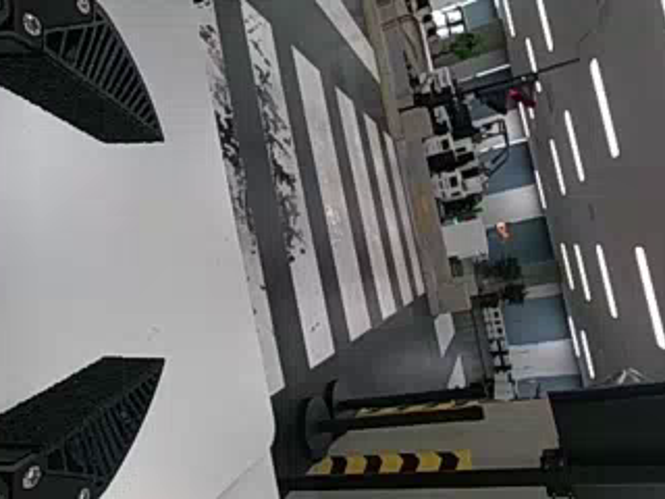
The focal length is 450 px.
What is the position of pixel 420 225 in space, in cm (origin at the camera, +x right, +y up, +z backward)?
(135.1, 36.9, -698.3)

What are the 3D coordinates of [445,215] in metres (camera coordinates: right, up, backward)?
(2.416, 0.738, -9.734)

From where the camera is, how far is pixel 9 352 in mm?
354

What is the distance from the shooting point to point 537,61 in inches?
372.63

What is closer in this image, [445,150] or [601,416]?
[601,416]

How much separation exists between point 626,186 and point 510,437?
15.164ft

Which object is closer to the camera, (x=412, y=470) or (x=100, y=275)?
(x=100, y=275)

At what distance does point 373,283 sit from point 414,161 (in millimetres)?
3889

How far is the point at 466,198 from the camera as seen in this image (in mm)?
9834

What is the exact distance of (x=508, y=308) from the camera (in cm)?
1414.7

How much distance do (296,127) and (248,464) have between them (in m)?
2.738

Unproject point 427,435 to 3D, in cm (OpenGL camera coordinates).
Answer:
(52.0, -102.8, -250.3)

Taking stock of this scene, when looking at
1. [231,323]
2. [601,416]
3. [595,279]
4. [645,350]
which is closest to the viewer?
[231,323]

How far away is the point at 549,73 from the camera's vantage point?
857.5 centimetres

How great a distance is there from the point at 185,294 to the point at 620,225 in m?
7.088

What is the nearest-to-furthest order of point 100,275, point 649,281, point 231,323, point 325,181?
point 100,275 < point 231,323 < point 325,181 < point 649,281

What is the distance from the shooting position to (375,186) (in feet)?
16.079

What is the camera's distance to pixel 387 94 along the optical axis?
6.512 m

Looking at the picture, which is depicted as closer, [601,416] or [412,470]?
[601,416]

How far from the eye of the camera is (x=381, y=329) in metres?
4.028

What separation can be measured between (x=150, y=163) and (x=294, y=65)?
304.6cm

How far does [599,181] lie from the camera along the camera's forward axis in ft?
22.456

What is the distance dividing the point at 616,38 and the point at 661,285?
2.759 meters
